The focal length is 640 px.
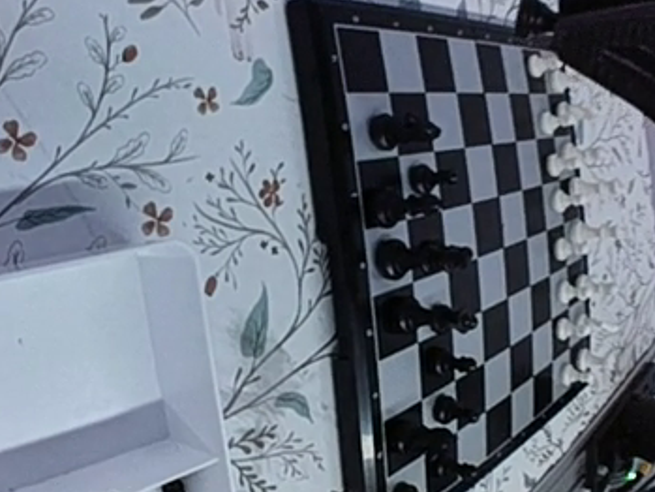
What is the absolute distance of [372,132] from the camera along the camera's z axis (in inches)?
11.71

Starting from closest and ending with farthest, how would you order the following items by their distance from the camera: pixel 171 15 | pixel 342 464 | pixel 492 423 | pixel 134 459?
pixel 134 459 < pixel 171 15 < pixel 342 464 < pixel 492 423

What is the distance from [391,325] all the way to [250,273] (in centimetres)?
7.9

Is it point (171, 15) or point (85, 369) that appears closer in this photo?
point (85, 369)

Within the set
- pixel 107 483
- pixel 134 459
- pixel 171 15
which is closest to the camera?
pixel 107 483

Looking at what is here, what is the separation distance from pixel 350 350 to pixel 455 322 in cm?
5.0

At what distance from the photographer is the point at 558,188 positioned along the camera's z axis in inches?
17.47

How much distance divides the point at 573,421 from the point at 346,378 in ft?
1.04

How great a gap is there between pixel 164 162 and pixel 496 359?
24.3 centimetres

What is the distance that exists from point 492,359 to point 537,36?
8.83 inches

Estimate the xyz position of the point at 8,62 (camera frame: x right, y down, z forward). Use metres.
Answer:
(-0.108, -0.062, 0.192)

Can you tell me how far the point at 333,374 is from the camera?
0.30m

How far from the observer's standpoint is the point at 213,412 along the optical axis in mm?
214

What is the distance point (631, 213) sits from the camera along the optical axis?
627 millimetres

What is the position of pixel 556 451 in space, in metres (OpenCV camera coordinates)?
(0.193, 0.170, 0.496)

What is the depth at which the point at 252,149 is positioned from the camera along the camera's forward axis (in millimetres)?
269

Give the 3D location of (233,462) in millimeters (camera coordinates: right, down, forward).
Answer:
(-38, 93, 262)

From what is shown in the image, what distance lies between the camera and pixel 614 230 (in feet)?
1.92

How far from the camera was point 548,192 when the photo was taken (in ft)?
1.42

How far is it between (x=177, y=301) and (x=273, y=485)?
11.4 cm

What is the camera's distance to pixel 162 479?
0.665 feet

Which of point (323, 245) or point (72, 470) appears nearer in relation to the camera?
point (72, 470)

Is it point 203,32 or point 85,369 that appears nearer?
point 85,369
